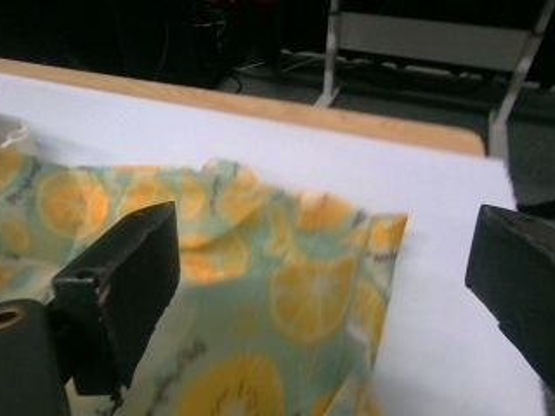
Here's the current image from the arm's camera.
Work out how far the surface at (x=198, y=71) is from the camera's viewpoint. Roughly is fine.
166 cm
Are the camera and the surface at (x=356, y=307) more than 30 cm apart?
no
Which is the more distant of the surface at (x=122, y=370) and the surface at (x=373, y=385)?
the surface at (x=373, y=385)
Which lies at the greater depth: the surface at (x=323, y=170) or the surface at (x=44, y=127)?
the surface at (x=44, y=127)
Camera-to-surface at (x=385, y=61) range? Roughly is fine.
199 cm
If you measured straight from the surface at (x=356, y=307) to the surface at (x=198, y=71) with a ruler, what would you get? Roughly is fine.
163 cm
